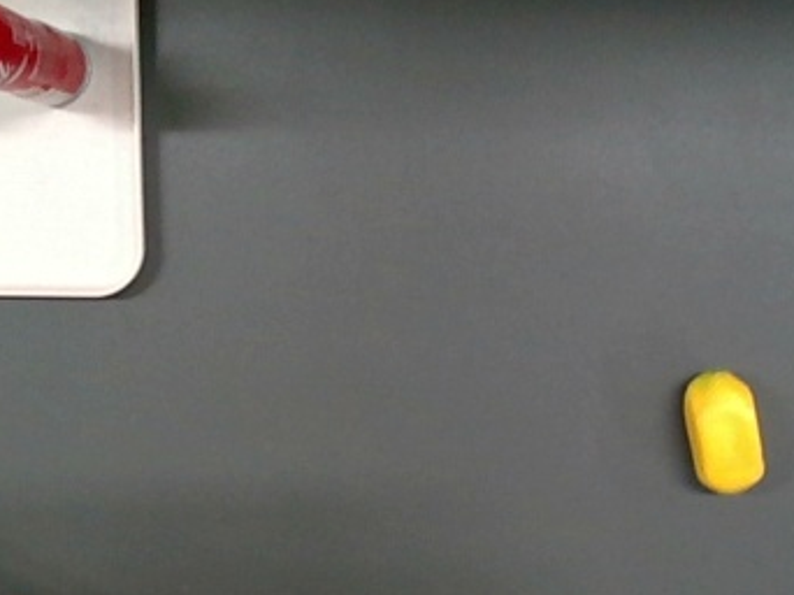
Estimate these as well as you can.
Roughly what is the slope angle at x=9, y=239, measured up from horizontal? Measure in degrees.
1°.
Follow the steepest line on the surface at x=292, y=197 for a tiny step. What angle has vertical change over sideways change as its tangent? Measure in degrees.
0°.
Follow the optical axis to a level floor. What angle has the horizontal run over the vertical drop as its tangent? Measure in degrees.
9°.
